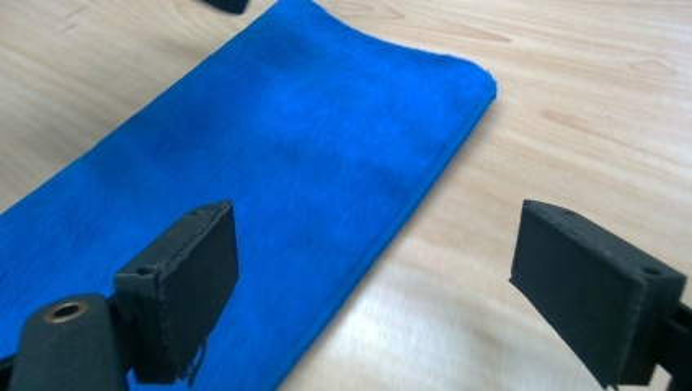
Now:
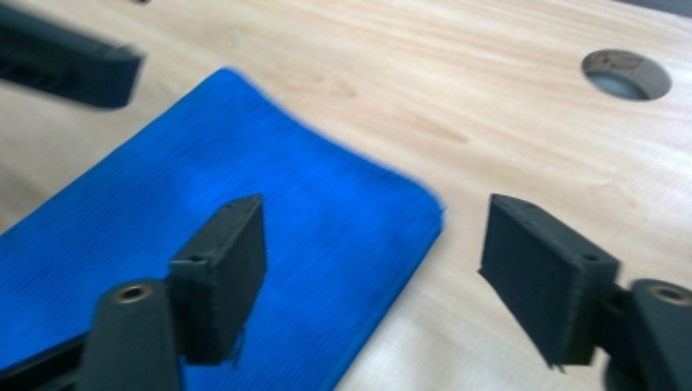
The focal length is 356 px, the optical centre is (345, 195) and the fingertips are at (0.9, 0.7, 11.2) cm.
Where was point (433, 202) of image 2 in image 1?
[486, 75]
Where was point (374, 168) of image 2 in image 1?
[430, 56]
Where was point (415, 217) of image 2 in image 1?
[468, 87]
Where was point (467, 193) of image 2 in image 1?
[514, 76]
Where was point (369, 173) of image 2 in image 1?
[425, 63]
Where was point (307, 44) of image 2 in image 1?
out of view
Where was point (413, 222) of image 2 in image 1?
[469, 90]
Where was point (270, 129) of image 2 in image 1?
[334, 38]
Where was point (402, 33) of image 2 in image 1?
out of view
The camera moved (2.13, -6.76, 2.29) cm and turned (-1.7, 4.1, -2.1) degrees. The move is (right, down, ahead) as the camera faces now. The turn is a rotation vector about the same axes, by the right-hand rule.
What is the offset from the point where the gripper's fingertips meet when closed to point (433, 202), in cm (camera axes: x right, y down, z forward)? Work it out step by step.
In image 1: (486, 75)
Lens distortion: small
Without the rotation = (486, 75) rotated by (1.7, -4.1, 2.1) degrees = (463, 71)
Parallax in y = 71 - 202 = -131 px
Pixels from centre = 71 - 195 = -124 px
Depth = (focal length * move down - pixels from centre * move ahead) / parallax = (356 * (-6.76) - (-124) * 2.29) / (-131) = (-2406.56 - (-283.96)) / (-131) = -2122.6 / (-131) = 16.2 cm
Right of the camera = (x - centre x) * depth / focal length = (433 - 345) * 16.2 / 356 = 4.0 cm
Down from the camera = (y - centre y) * depth / focal length = (202 - 195) * 16.2 / 356 = 0.3 cm
Offset = (right, down, depth) - fingertips = (4.0, 0.3, 16.2) - (0.9, 0.7, 11.2) = (3.1, -0.4, 5.0) cm
Between the fingers? no
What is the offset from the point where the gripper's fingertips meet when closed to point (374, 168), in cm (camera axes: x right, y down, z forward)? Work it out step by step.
In image 1: (430, 56)
Lens distortion: small
Without the rotation = (430, 56) rotated by (1.7, -4.1, 2.1) degrees = (410, 49)
Parallax in y = 49 - 168 = -119 px
Pixels from centre = 49 - 195 = -146 px
Depth = (focal length * move down - pixels from centre * move ahead) / parallax = (356 * (-6.76) - (-146) * 2.29) / (-119) = (-2406.56 - (-334.34)) / (-119) = -2072.22 / (-119) = 17.4 cm
Right of the camera = (x - centre x) * depth / focal length = (374 - 345) * 17.4 / 356 = 1.4 cm
Down from the camera = (y - centre y) * depth / focal length = (168 - 195) * 17.4 / 356 = -1.3 cm
Offset = (right, down, depth) - fingertips = (1.4, -1.3, 17.4) - (0.9, 0.7, 11.2) = (0.5, -2.0, 6.2) cm
Between the fingers? no
